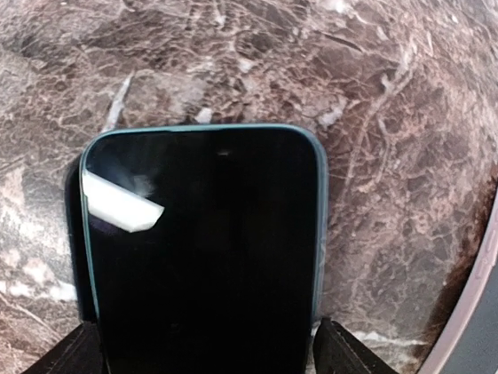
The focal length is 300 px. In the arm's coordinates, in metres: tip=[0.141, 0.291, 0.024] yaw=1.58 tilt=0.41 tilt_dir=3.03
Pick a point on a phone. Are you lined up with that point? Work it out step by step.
Phone: pixel (204, 217)
Where the gripper would land: (207, 329)
Gap right in the picture ≈ -0.001 m
Gap up in the picture ≈ 0.042 m
Picture right, in the arm's axes = (cos(yaw), sin(yaw)) = (cos(1.58), sin(1.58)) = (-0.009, 1.000)
Picture up, in the arm's axes = (-sin(yaw), cos(yaw)) = (-1.000, -0.009)
Move = gap right * picture right + gap up * picture up = -0.001 * (-0.009, 1.000) + 0.042 * (-1.000, -0.009) = (-0.042, -0.001) m
Target = tip + move = (0.141, 0.291) + (-0.042, -0.001) = (0.099, 0.290) m
Distance to move = sqrt((-0.042)^2 + (-0.001)^2) = 0.042 m
Lined up (within 0.02 m)? 0.042 >= 0.02, so no
